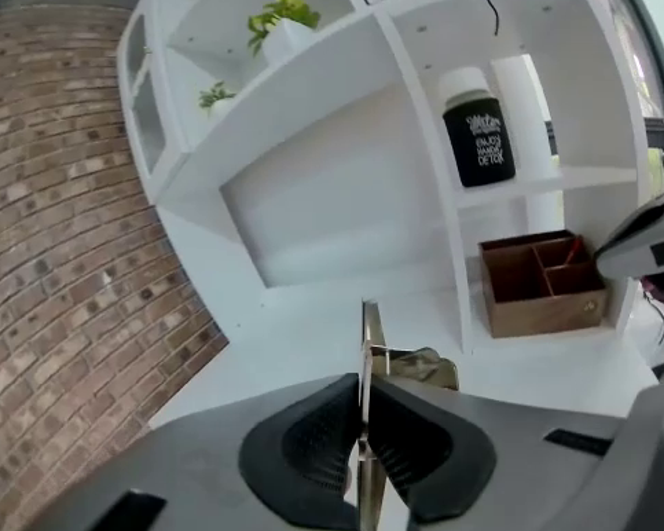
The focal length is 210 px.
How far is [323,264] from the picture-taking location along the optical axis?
72.1 centimetres

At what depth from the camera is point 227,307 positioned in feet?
2.156

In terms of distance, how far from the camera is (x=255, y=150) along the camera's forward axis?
513 mm

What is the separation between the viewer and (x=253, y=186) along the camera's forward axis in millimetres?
707

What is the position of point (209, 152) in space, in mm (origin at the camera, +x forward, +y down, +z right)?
(394, -245, -268)

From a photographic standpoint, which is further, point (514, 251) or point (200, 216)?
point (200, 216)

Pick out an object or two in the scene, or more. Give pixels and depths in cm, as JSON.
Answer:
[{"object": "wooden organiser box", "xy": [542, 281], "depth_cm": 23.7}]

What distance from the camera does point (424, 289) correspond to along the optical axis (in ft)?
1.655

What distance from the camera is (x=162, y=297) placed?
596mm

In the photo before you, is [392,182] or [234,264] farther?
[234,264]

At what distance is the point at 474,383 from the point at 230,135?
613mm

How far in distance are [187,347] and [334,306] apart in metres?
0.539

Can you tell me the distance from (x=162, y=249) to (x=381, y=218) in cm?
72.5

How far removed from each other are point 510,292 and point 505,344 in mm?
118

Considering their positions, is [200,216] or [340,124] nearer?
[340,124]

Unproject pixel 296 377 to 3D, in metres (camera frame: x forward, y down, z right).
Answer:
(0.400, 0.232, -0.078)

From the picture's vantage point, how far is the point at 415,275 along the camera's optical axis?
1.659ft

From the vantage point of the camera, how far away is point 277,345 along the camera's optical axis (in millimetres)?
536
